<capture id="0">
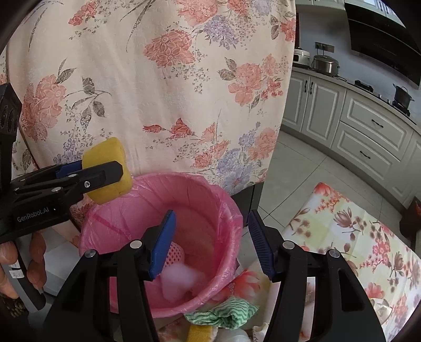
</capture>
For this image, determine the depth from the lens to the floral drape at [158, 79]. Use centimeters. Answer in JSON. {"value_cm": 22.8}
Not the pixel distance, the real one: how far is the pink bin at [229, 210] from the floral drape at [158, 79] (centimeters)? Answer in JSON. {"value_cm": 23.7}
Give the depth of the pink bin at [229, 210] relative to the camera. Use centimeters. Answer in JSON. {"value_cm": 21.3}
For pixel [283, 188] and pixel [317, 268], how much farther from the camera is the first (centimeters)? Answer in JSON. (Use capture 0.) {"value_cm": 108.0}
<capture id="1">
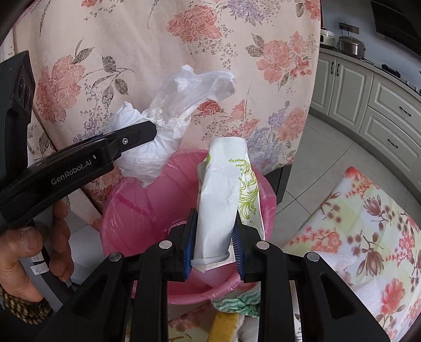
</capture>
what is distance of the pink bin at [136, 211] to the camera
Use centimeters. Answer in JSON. {"value_cm": 28.5}
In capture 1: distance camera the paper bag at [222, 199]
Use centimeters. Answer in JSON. {"value_cm": 10.7}
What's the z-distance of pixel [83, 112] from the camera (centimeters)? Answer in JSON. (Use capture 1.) {"value_cm": 17.6}
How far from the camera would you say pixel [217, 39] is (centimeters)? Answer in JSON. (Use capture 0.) {"value_cm": 23.9}
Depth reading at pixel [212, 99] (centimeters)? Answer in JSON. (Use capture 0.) {"value_cm": 30.8}
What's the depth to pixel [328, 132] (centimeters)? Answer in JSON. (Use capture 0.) {"value_cm": 123.9}
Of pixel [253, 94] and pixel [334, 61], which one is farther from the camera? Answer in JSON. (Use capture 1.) {"value": "pixel [334, 61]"}
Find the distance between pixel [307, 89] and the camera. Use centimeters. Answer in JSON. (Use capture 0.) {"value_cm": 122.6}
